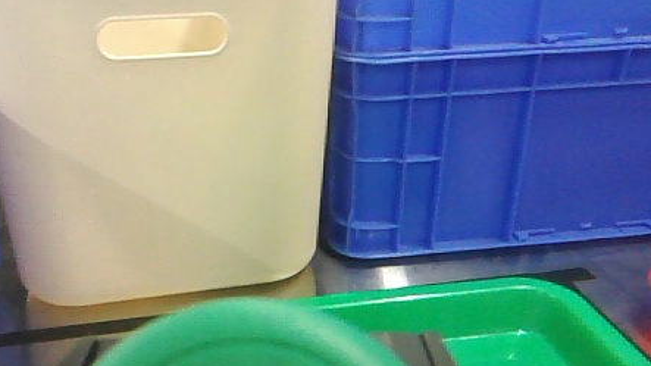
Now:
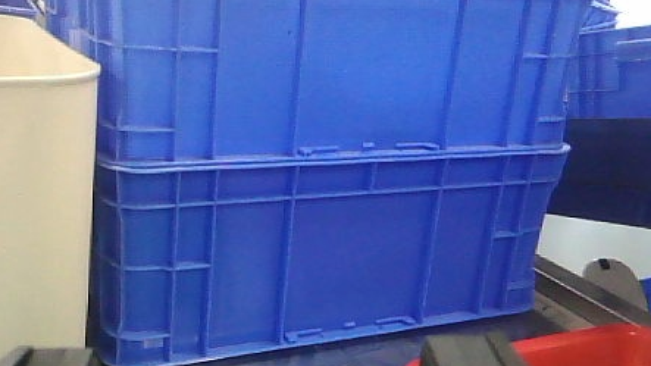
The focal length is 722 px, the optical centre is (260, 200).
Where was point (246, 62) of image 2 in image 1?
out of view
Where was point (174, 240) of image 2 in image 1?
[406, 132]
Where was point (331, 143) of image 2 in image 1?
[579, 29]
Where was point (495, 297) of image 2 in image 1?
out of view
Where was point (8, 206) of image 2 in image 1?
[258, 95]
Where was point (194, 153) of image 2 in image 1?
[431, 42]
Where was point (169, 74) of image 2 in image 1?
out of view
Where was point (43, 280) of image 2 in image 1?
[286, 166]
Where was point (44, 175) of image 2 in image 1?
[291, 65]
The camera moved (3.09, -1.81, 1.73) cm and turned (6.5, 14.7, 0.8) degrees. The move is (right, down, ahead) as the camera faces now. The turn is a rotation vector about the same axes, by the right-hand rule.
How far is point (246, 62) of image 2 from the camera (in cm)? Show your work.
Match in image 1: out of view, so can't triangulate
Estimated depth ≈ 50.2 cm
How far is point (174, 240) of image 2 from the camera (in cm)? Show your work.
Match in image 1: (406, 132)
Lens distortion: small
Corrected for the turn = (406, 132) rotated by (-6.5, -14.7, -0.8) degrees = (218, 214)
Parallax in x = 218 - 174 = 44 px
Pixels from centre = 218 - 260 = -42 px
Depth = (focal length × move right - pixels from centre × move ahead) / parallax = (722 × 3.09 - (-42) × 1.73) / 44 = (2230.98 - (-72.66)) / 44 = 2303.64 / 44 = 52.4 cm
